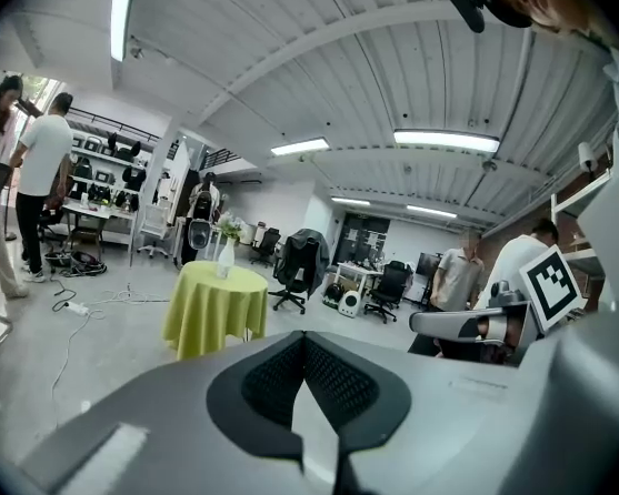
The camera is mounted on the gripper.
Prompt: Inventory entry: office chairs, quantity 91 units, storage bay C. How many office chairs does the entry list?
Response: The entry lists 91 units.

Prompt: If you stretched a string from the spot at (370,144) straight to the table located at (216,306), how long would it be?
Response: 3.13 metres

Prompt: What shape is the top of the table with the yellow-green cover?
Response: Round.

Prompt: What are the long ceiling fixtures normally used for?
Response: They are used to light the room.

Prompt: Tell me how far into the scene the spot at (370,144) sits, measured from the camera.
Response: 2.55 metres

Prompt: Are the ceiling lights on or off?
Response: The ceiling lights are on.

